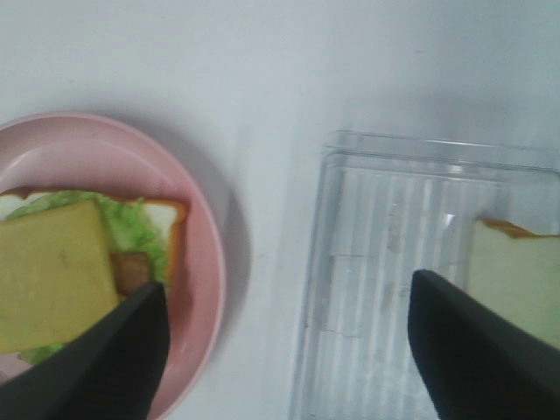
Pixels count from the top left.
Pixel x=247, y=311 from pixel x=555, y=377, distance? I need it in cm.
24.0 centimetres
Which sits closer to the camera, pixel x=247, y=311 or pixel x=160, y=374, in this frame?
pixel x=160, y=374
Calculate the distance from pixel x=57, y=35 to pixel x=103, y=136. I need it in cm.
7.9 centimetres
What's the depth of pixel x=57, y=35 in this frame? I need it in cm.
29.6 centimetres
closer one? pixel x=522, y=192 / pixel x=555, y=377
pixel x=555, y=377
How far is it from pixel x=522, y=192 over to pixel x=115, y=111? I need it in cm.
27.1 centimetres
Depth reading at pixel x=115, y=111? I need it in cm.
29.6 centimetres
